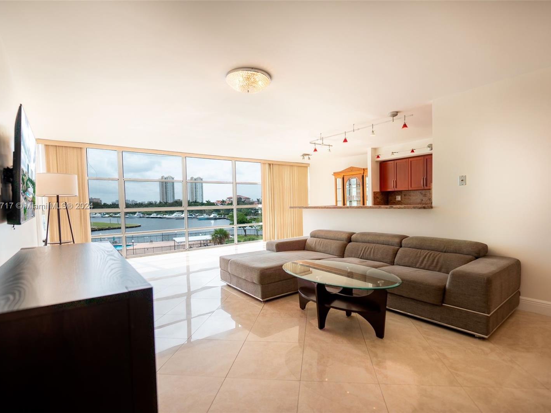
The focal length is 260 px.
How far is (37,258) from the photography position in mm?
1689

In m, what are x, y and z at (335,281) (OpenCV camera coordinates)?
(0.56, 0.69, 2.46)

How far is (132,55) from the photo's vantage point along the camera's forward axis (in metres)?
2.31

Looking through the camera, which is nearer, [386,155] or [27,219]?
[27,219]

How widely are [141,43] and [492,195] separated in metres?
3.83

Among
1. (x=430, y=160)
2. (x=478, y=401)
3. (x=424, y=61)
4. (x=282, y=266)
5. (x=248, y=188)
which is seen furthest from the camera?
(x=248, y=188)

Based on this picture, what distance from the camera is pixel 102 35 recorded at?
2.04 meters

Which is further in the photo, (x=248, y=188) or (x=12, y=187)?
(x=248, y=188)

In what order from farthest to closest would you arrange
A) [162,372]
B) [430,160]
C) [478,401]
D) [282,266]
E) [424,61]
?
[430,160], [282,266], [424,61], [162,372], [478,401]

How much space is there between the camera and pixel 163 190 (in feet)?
21.5

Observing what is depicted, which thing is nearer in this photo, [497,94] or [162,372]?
[162,372]

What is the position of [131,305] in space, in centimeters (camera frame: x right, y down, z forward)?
(-46, 32, 85)

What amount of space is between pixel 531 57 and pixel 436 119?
107 centimetres

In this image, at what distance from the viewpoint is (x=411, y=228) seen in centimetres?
370

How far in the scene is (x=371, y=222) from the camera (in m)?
4.21

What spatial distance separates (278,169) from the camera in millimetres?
8351

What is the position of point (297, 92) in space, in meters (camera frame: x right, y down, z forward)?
(0.27, -1.36, 3.15)

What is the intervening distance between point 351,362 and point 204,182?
241 inches

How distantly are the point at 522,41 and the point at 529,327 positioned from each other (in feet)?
8.29

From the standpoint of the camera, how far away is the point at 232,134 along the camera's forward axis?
4.98 m

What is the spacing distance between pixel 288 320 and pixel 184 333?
999mm

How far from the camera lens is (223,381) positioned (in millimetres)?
1794

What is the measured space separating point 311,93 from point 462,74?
158cm
